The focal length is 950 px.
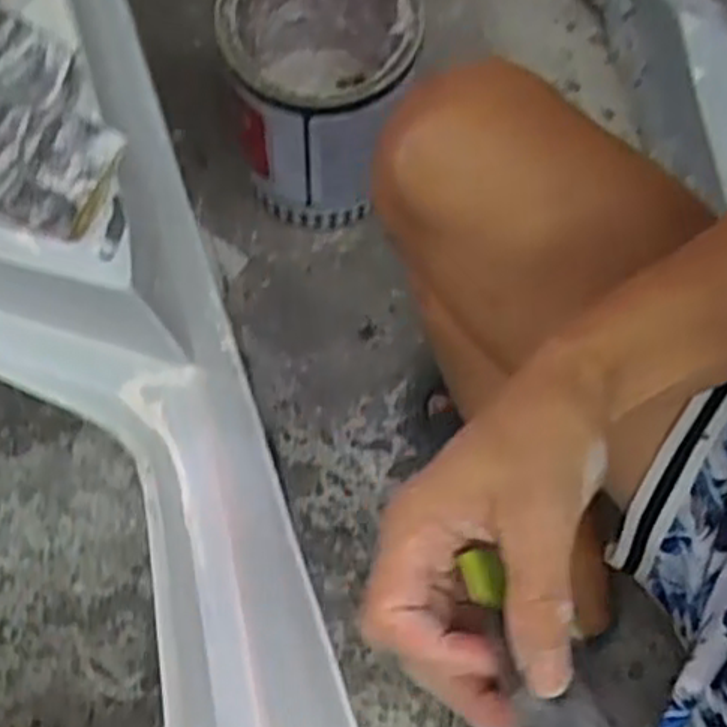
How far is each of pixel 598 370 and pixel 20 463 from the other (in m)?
0.62

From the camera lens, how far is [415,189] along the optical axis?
1.522 feet

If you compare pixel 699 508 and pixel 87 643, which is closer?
pixel 699 508

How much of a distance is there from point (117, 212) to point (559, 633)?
1.053ft

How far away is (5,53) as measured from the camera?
55.0 centimetres

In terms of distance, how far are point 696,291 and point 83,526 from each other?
1.946 feet

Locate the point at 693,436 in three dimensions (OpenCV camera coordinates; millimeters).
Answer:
(178, 40, 518)

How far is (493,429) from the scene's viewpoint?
0.34 meters

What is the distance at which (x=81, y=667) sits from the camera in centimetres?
76.6

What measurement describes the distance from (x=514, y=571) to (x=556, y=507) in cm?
2.7

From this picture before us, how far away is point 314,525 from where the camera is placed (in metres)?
0.82

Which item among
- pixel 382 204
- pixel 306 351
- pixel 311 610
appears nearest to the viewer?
pixel 311 610

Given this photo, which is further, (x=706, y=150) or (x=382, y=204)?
(x=706, y=150)

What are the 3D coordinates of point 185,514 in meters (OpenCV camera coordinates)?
(-0.093, 0.079, 0.485)

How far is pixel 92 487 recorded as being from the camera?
83.0 cm

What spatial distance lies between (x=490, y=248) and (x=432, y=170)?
0.169ft

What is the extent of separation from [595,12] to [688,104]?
0.517 ft

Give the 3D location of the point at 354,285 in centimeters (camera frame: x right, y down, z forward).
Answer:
(-0.9, -7.3, 89.9)

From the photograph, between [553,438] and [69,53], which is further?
[69,53]

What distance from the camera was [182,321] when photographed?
21.13 inches

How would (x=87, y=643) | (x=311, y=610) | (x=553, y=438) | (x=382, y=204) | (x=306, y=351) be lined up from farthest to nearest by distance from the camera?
(x=306, y=351) → (x=87, y=643) → (x=382, y=204) → (x=311, y=610) → (x=553, y=438)

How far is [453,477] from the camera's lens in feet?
1.08

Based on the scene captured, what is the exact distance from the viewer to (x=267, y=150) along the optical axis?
0.80 meters
